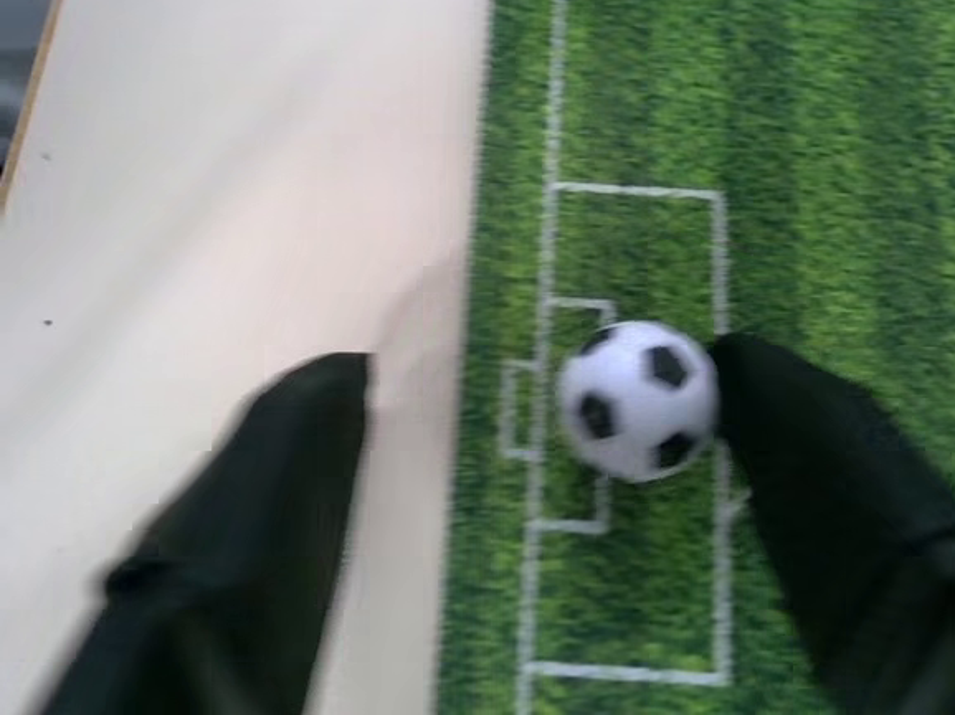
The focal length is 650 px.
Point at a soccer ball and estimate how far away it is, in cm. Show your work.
Pixel: (636, 388)
Endpoints: (638, 321), (638, 481)
Size in pixels = 481 - 321 = 160 px
Actual size ≈ 2.2 cm
Distance from the camera = focal length · actual size / size in pixels = 650 · 2.2 / 160 = 8.9 cm
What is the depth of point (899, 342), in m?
0.105
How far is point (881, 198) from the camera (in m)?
0.110
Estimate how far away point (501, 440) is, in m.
0.101
